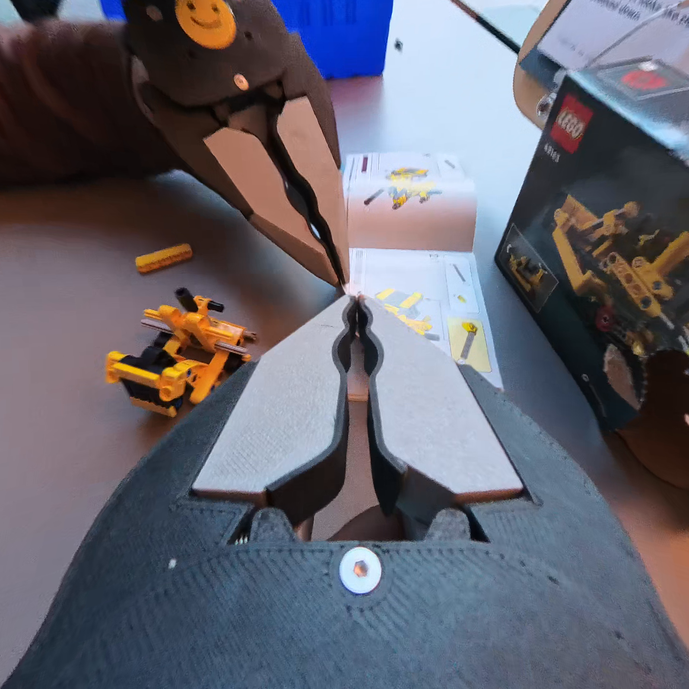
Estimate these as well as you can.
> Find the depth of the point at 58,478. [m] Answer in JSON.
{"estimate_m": 0.190}
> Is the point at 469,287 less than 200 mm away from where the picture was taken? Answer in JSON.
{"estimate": false}
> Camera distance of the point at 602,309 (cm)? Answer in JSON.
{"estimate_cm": 16.9}
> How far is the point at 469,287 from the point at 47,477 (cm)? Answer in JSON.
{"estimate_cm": 27.0}
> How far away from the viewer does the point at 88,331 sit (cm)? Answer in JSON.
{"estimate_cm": 23.6}
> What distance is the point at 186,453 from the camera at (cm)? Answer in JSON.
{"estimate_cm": 7.3}
